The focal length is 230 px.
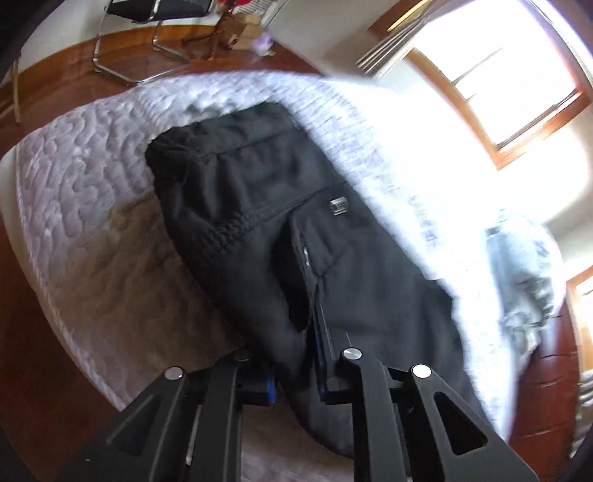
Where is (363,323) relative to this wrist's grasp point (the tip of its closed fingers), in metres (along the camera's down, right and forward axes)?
(0.023, 0.055, 0.043)

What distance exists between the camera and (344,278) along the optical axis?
6.77 inches

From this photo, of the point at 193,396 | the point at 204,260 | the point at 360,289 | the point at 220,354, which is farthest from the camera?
the point at 360,289

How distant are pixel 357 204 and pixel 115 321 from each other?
0.724 ft

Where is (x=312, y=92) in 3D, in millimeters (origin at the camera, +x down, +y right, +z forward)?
(-406, 43, 481)

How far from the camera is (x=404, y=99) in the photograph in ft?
5.140

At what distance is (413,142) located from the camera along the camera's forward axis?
0.902 m

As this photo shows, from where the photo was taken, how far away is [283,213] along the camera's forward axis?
0.469 ft

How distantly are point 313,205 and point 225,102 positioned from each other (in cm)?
21.8

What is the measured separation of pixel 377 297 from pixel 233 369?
15.3cm

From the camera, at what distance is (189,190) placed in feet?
0.349

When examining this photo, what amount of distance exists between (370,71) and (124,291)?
2.269 m

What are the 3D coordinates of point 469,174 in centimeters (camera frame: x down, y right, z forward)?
(-72.7, 162.1, 158.9)

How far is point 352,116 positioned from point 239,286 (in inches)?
24.57

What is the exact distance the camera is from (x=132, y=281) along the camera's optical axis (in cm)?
13.1

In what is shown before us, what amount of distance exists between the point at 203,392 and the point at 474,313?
0.752 m

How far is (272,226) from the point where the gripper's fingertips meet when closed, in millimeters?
51

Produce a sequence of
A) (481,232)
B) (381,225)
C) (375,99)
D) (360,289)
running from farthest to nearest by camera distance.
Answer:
(481,232) → (375,99) → (381,225) → (360,289)

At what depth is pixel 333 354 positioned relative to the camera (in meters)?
0.077

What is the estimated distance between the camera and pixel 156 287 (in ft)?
0.463

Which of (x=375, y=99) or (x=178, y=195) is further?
(x=375, y=99)

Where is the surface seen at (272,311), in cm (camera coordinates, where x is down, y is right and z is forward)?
(2.7, -1.1, 10.0)

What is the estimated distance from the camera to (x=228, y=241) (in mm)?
104

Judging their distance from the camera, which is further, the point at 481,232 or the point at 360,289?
the point at 481,232

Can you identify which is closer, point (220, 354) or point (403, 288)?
point (220, 354)

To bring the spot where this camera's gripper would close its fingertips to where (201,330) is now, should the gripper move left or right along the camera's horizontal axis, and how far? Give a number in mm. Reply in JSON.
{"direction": "left", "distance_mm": 68}

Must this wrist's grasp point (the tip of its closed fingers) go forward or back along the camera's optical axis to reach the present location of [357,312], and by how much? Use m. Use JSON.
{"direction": "forward", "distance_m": 0.042}
